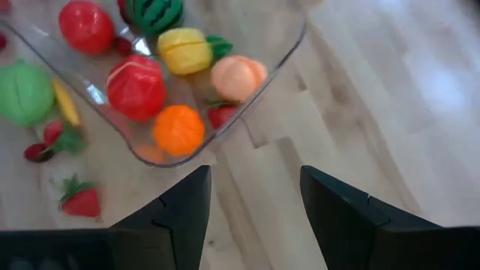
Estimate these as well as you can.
Q: If you push the orange seen at (x=178, y=130) sideways from its left side, as seen from the camera, does it move away from the gripper or toward the gripper?
a. toward the gripper
b. away from the gripper
A: a.
Q: Camera's-eye view: which sideways move, right or left, would carry the gripper clear of the yellow fruit seen at (x=184, y=48)?
a. right
b. left
A: a.
Q: If the image were mistakenly rotated a full 360 degrees, which side of centre would the red fruit seen at (x=136, y=86) land on, right or left?
a. left
b. right
A: a.
